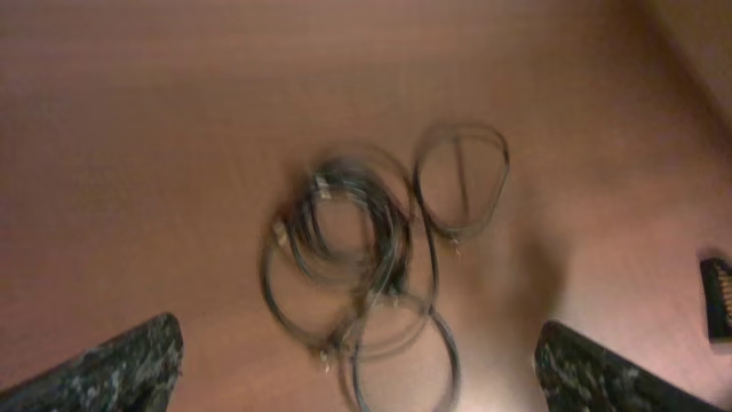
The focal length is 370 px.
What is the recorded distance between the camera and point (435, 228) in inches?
17.54

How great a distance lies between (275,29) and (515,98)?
14.43 inches

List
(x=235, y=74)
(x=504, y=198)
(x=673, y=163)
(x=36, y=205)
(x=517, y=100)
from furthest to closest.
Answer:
(x=673, y=163) > (x=517, y=100) > (x=504, y=198) > (x=235, y=74) > (x=36, y=205)

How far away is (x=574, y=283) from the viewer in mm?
485

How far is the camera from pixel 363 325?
37.9cm

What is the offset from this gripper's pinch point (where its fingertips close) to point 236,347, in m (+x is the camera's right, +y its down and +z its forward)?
(-0.118, 0.094, 0.240)

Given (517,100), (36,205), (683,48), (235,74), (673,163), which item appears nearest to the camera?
(36,205)

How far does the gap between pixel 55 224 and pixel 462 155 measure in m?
0.448

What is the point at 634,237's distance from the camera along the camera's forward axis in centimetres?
55.2

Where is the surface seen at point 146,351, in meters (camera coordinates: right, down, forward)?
(-0.047, 0.031, 0.079)

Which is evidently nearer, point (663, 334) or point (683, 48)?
point (663, 334)

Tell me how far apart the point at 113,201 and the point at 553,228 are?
0.518m

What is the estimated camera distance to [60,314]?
303mm

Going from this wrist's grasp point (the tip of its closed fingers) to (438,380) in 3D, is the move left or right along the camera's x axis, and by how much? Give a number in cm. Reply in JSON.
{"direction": "right", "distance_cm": 7.5}

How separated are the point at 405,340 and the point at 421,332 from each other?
0.068ft

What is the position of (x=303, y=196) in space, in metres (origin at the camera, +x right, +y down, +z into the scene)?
(-0.069, -0.011, 0.403)

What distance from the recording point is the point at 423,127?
19.46 inches

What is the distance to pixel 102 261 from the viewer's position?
1.069 ft

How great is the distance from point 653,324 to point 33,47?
80.8 centimetres

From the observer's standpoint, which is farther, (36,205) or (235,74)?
(235,74)

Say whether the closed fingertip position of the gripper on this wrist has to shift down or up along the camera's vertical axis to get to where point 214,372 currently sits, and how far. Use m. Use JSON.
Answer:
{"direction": "down", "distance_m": 0.112}

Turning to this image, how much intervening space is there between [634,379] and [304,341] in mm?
324

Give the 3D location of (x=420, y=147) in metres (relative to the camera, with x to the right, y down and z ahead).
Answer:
(0.069, -0.077, 0.481)

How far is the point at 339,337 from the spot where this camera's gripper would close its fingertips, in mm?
290

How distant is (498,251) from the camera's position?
0.464m

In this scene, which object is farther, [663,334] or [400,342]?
[663,334]

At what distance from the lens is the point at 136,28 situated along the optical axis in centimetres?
41.3
